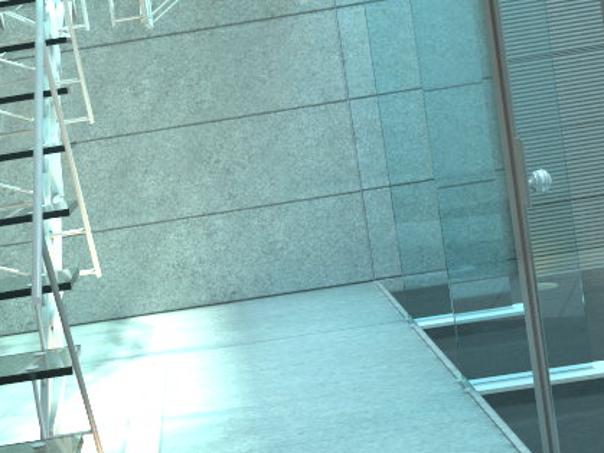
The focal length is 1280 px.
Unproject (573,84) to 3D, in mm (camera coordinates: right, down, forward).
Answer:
(464, -247, 2280)

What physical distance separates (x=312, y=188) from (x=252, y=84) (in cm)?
53

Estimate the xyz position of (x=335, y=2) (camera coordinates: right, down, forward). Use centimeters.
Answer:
(14, -96, 549)

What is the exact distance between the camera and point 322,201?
5.68m

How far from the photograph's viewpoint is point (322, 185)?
223 inches

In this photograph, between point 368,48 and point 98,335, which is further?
point 98,335

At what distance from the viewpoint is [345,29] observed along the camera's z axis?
5.30m

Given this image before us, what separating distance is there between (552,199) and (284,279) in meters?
3.24

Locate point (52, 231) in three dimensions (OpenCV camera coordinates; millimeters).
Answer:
(-695, 15, 3522)

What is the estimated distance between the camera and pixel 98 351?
506 cm

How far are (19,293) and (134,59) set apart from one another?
8.51 feet

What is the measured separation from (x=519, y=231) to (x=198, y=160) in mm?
2956

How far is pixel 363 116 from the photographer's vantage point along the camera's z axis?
5.15m

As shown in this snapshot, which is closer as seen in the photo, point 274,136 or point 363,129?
point 363,129

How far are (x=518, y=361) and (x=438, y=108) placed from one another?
80 centimetres

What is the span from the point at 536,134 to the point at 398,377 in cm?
166

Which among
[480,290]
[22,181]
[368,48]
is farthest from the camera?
[22,181]

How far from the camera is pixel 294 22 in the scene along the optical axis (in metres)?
5.57

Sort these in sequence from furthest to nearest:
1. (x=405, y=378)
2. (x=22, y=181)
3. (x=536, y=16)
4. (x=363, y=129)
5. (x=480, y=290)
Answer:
(x=22, y=181) → (x=363, y=129) → (x=405, y=378) → (x=480, y=290) → (x=536, y=16)

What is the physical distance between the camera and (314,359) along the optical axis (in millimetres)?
4453

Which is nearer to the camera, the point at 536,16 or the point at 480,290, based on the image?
the point at 536,16

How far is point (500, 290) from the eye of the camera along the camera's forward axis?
10.3 ft

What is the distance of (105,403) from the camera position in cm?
423
